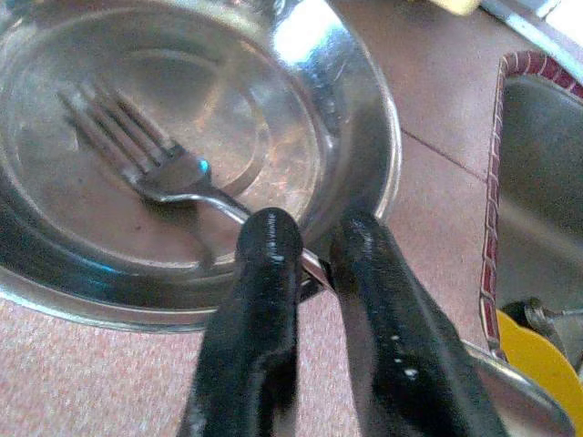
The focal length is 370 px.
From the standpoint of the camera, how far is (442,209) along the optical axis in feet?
0.634

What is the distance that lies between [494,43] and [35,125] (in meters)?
0.320

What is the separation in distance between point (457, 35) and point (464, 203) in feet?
0.511

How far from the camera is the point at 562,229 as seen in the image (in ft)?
1.387

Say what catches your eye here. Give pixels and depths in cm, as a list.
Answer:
- fork (155, 158): 15.1 cm

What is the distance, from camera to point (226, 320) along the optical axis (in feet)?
0.210

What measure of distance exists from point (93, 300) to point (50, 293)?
0.41 inches

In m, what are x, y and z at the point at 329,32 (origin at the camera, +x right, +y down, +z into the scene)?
(0.018, -0.093, 0.181)

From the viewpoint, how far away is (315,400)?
0.423ft

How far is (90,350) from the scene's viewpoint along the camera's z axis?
11.3 cm

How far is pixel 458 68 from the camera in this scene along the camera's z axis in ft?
0.851

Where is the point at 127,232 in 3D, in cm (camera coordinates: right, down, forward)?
(-6.3, 0.5, 13.8)

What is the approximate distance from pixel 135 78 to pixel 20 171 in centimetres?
6.4

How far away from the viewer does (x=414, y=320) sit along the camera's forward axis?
0.063 meters

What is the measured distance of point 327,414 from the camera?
0.128m

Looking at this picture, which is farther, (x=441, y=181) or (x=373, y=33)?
(x=373, y=33)

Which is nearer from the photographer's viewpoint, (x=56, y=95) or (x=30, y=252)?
(x=30, y=252)

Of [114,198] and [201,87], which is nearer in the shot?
[114,198]
